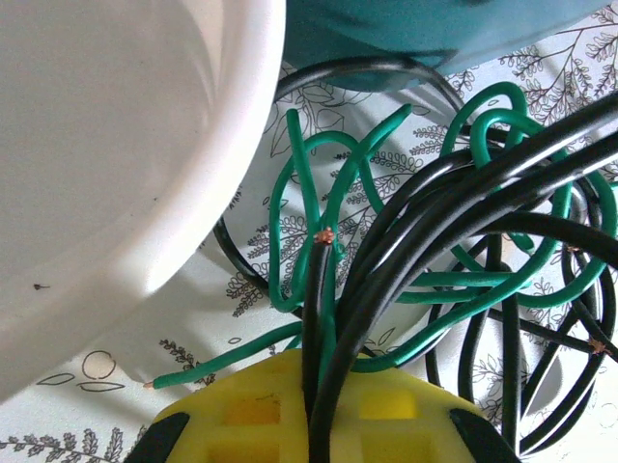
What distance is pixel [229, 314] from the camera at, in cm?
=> 10.2 centimeters.
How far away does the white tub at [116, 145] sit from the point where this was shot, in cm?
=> 9.8 centimeters.
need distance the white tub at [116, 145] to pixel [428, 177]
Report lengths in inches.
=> 3.1 inches.
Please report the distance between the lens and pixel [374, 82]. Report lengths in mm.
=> 109 millimeters.
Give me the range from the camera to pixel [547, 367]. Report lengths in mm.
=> 121 millimeters.
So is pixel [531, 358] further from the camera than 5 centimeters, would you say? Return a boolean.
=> True
